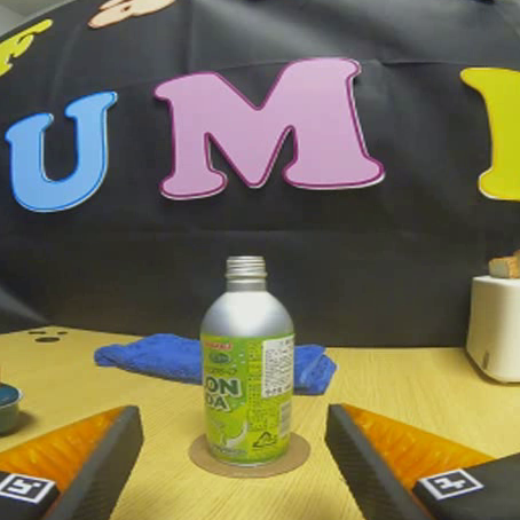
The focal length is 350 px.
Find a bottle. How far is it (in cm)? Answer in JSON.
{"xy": [246, 330], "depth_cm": 21.2}
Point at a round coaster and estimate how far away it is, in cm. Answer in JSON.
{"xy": [298, 454], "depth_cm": 24.7}
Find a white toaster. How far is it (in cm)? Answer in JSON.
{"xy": [511, 341], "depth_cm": 31.9}
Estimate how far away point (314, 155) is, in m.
0.471
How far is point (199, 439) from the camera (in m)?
0.278
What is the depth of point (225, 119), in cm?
48.1
